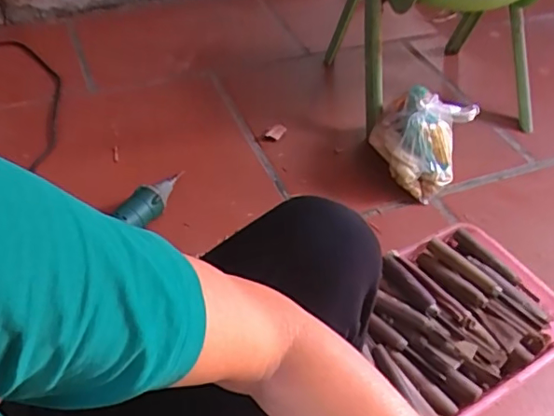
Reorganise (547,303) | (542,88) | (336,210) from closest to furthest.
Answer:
1. (336,210)
2. (547,303)
3. (542,88)

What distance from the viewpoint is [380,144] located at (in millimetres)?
992

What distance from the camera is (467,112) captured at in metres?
0.989

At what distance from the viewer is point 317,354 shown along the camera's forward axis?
331 millimetres

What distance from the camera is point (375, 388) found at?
343 millimetres

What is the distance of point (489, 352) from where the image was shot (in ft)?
2.292

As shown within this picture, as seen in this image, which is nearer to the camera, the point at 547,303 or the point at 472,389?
the point at 472,389

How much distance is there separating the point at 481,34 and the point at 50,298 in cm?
145.3

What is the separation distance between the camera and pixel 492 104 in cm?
135.0

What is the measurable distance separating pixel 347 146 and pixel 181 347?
912mm

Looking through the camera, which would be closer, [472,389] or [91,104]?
[472,389]

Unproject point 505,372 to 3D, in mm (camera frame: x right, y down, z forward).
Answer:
(295, 212, 693)

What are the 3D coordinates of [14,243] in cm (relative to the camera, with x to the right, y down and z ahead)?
(-8.2, 1.1, 16.9)

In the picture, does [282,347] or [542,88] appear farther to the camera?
[542,88]

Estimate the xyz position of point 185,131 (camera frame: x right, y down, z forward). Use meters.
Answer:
(-0.193, -0.159, 1.128)

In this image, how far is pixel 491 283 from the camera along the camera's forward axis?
2.520 ft

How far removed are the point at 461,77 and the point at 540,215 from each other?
50.8 cm

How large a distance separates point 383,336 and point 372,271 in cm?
31.5

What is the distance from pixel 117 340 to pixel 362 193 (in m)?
0.842

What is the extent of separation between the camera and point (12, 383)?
19.2 centimetres

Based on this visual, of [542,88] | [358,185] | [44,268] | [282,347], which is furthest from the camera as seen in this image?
[542,88]

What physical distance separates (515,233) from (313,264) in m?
0.675

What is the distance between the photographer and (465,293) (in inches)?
30.03
